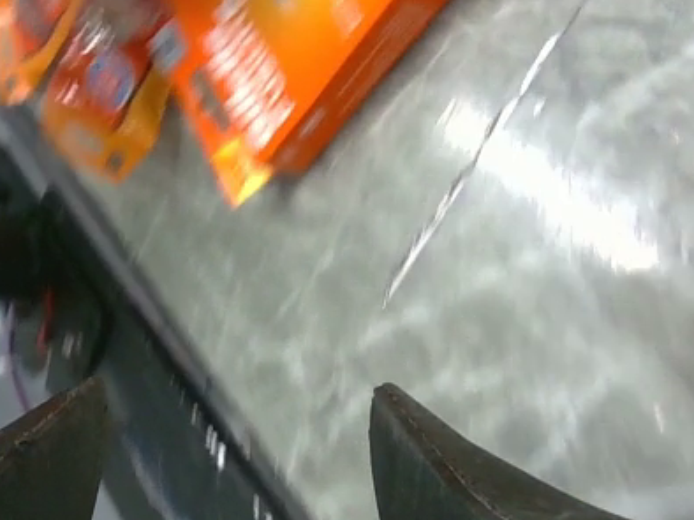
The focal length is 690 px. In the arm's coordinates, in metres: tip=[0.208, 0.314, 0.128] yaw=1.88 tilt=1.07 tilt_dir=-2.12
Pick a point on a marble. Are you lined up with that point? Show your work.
Marble: at (548, 238)
Going straight down, the gripper lands at: (521, 337)
Offset right in the image ≈ 0.007 m
Offset up in the image ≈ 0.031 m
Image right, in the arm's axes = (cos(yaw), sin(yaw)) = (cos(1.88), sin(1.88)) = (-0.304, 0.953)
Image up, in the arm's axes = (-sin(yaw), cos(yaw)) = (-0.953, -0.304)
Move = offset right × image right + offset up × image up = 0.007 × (-0.304, 0.953) + 0.031 × (-0.953, -0.304) = (-0.032, -0.003) m
New position = tip + move = (0.208, 0.314) + (-0.032, -0.003) = (0.176, 0.311) m
Length of the move = √((-0.032)² + (-0.003)²) = 0.032 m
Lined up (within 0.02 m)? 0.032 ≥ 0.02, so no
